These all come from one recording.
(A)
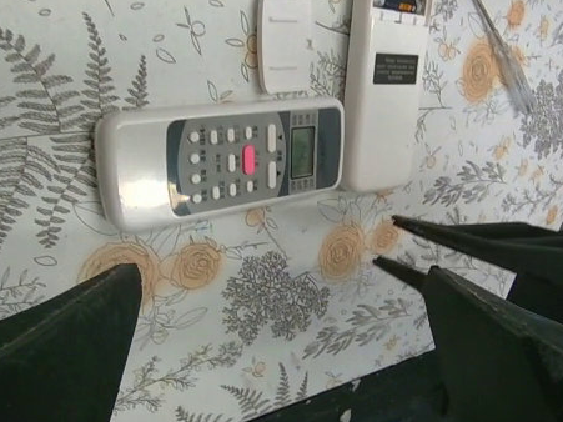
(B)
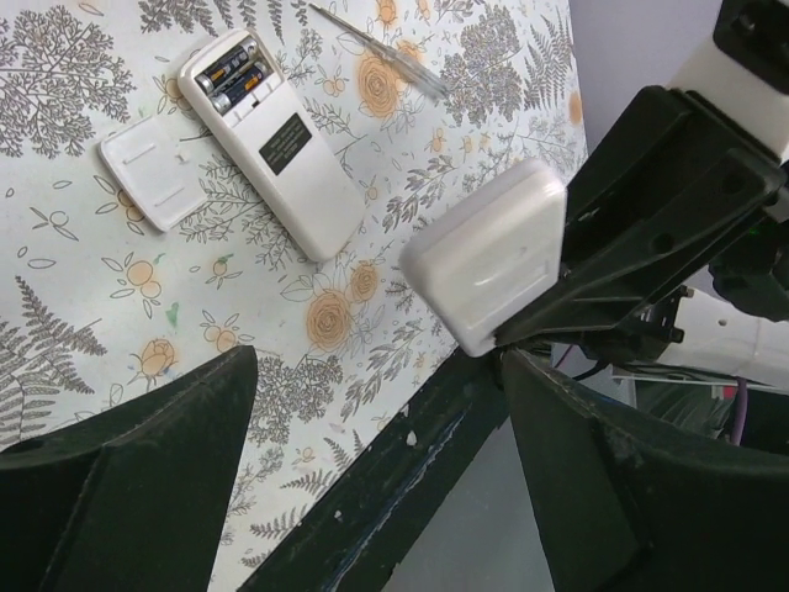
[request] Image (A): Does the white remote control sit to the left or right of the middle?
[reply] left
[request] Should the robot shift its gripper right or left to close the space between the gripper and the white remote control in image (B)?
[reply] left
